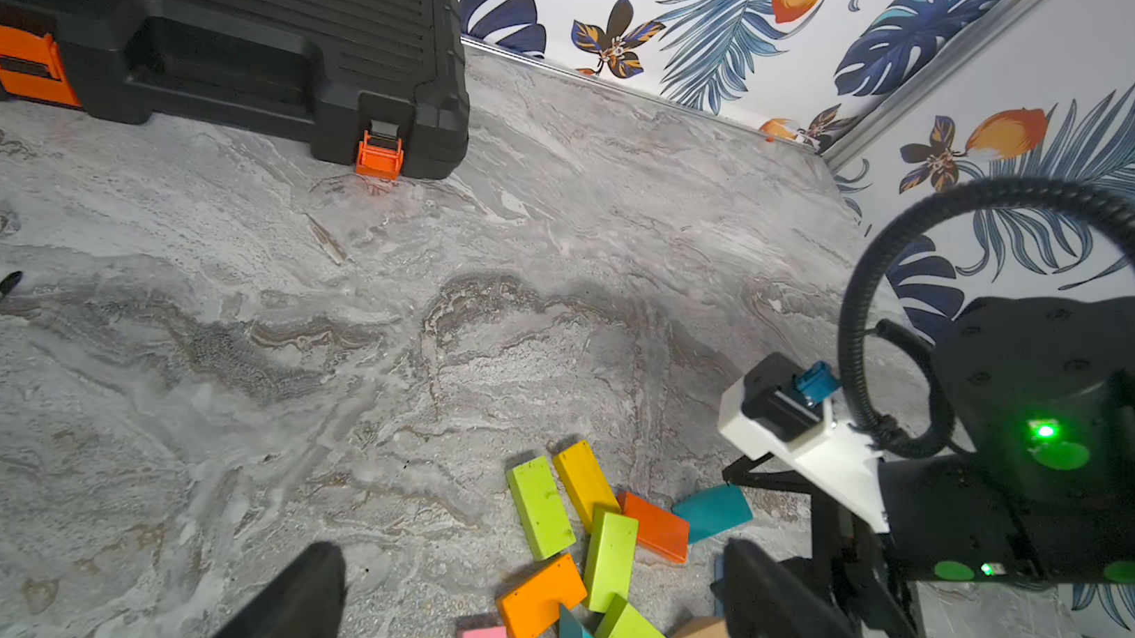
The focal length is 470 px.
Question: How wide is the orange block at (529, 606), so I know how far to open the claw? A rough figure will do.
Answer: about 3 cm

